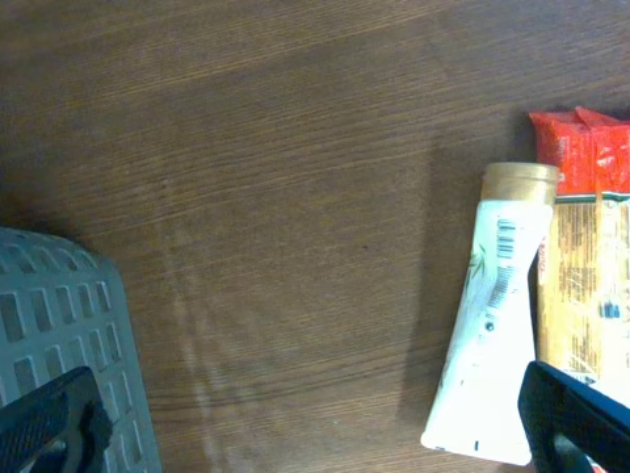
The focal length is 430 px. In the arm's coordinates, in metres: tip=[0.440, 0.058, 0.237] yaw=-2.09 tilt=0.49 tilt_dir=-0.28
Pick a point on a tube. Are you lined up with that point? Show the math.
Tube: pixel (475, 428)
Spot straight below the gripper: (351, 287)
Gap right in the image ≈ 0.092 m
Gap up in the image ≈ -0.099 m
Image right, in the arm's axes = (cos(yaw), sin(yaw)) = (cos(-2.09), sin(-2.09)) = (-0.496, -0.868)
Image up, in the arm's axes = (-sin(yaw), cos(yaw)) = (0.868, -0.496)
Move = gap right × image right + gap up × image up = 0.092 × (-0.496, -0.868) + (-0.099) × (0.868, -0.496) = (-0.132, -0.031) m
Goal = tip + move = (0.440, 0.058) + (-0.132, -0.031) = (0.308, 0.027) m
Length of the move = √((-0.132)² + (-0.031)²) = 0.136 m
Lined up (within 0.02 m)? 0.136 ≥ 0.02, so no
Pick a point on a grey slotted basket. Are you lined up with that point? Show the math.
Grey slotted basket: pixel (9, 304)
Spot straight below the gripper: (351, 287)
Gap right in the image ≈ -0.171 m
Gap up in the image ≈ 0.000 m
Image right, in the arm's axes = (cos(yaw), sin(yaw)) = (cos(-2.09), sin(-2.09)) = (-0.496, -0.868)
Image up, in the arm's axes = (-sin(yaw), cos(yaw)) = (0.868, -0.496)
Move = gap right × image right + gap up × image up = -0.171 × (-0.496, -0.868) + 0.000 × (0.868, -0.496) = (0.085, 0.148) m
Goal = tip + move = (0.440, 0.058) + (0.085, 0.148) = (0.525, 0.206) m
Length of the move = √(0.085² + 0.148²) = 0.171 m
Lined up (within 0.02 m)? 0.171 ≥ 0.02, so no
